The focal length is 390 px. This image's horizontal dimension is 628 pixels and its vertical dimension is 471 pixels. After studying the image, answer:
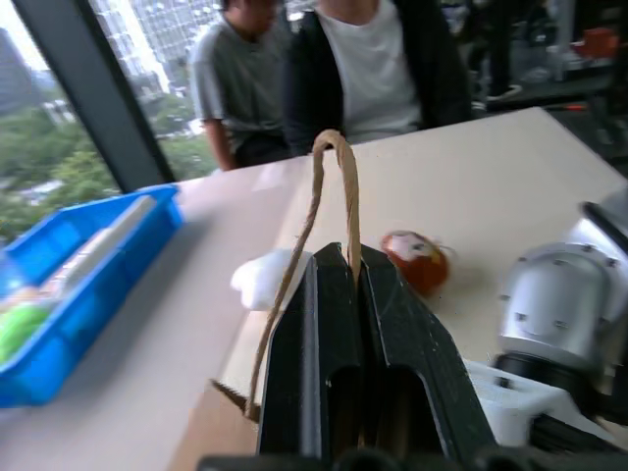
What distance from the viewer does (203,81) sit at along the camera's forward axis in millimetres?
1052

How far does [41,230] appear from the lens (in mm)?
561

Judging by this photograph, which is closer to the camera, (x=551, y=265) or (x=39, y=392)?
(x=551, y=265)

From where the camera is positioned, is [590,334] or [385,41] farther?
[385,41]

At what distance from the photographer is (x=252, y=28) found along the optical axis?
3.568 ft

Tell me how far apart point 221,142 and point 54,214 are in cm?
60.1

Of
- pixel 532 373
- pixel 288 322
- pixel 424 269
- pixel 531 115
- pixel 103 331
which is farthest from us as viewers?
pixel 531 115

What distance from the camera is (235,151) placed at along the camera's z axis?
117.4 centimetres

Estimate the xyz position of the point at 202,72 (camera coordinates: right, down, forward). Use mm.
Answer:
(-303, -459, 1045)

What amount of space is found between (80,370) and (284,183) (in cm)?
38.9

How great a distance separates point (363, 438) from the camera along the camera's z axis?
67 mm

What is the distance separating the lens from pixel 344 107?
2.898ft

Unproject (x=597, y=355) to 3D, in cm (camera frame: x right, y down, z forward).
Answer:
(14.0, 5.7, 18.8)

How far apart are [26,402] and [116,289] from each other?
0.429ft

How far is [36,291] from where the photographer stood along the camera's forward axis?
0.431 m

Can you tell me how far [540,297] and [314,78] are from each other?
30.42 inches

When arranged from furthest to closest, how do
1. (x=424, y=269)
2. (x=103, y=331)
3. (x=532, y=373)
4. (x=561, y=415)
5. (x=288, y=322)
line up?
(x=103, y=331), (x=424, y=269), (x=532, y=373), (x=561, y=415), (x=288, y=322)

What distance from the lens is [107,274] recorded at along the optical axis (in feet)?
1.343

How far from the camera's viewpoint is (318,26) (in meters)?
0.858

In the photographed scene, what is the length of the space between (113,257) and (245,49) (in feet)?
2.900

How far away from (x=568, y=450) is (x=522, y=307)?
0.089 meters

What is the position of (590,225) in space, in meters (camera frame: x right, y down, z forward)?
(0.170, -0.009, 0.234)

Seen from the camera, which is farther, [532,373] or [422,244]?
[422,244]
